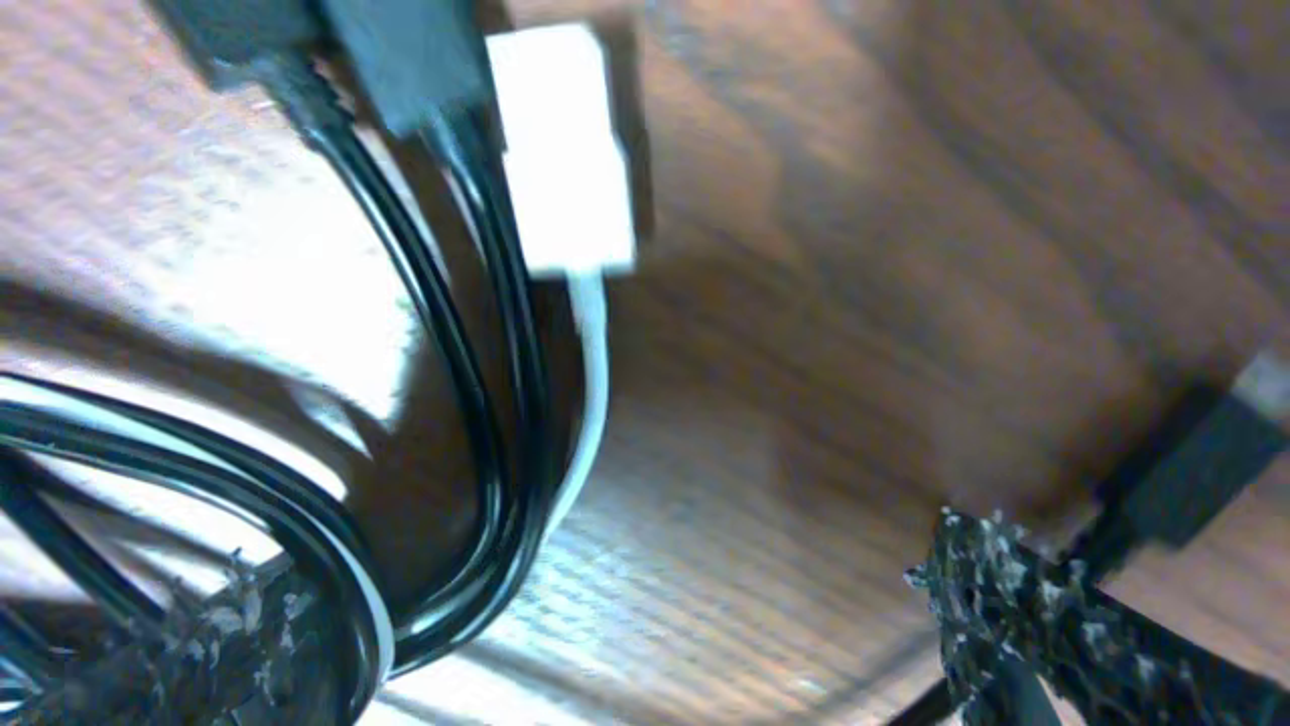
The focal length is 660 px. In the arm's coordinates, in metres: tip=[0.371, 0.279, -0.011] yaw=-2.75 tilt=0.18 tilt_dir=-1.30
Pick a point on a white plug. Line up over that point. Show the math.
White plug: at (561, 142)
Spot straight below the gripper: (637, 589)
Gap right in the image ≈ -0.010 m
Gap up in the image ≈ 0.063 m
Image right, in the arm's axes = (cos(yaw), sin(yaw)) = (cos(-2.75), sin(-2.75)) = (-0.924, -0.382)
Image up, in the arm's axes = (-sin(yaw), cos(yaw)) = (0.382, -0.924)
Move = gap right * image right + gap up * image up = -0.010 * (-0.924, -0.382) + 0.063 * (0.382, -0.924) = (0.033, -0.054) m
Target = tip + move = (0.371, 0.279) + (0.033, -0.054) = (0.404, 0.225) m
Length of the move = sqrt(0.033^2 + (-0.054)^2) = 0.063 m
Lined up before the move (within 0.02 m)? 0.063 >= 0.02, so no
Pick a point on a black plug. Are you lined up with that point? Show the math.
Black plug: at (1190, 485)
Spot straight below the gripper: (637, 589)
Gap right in the image ≈ 0.078 m
Gap up in the image ≈ 0.018 m
Image right, in the arm's axes = (cos(yaw), sin(yaw)) = (cos(-2.75), sin(-2.75)) = (-0.924, -0.382)
Image up, in the arm's axes = (-sin(yaw), cos(yaw)) = (0.382, -0.924)
Move = gap right * image right + gap up * image up = 0.078 * (-0.924, -0.382) + 0.018 * (0.382, -0.924) = (-0.065, -0.046) m
Target = tip + move = (0.371, 0.279) + (-0.065, -0.046) = (0.306, 0.233) m
Length of the move = sqrt((-0.065)^2 + (-0.046)^2) = 0.080 m
Lined up (within 0.02 m)? 0.080 >= 0.02, so no
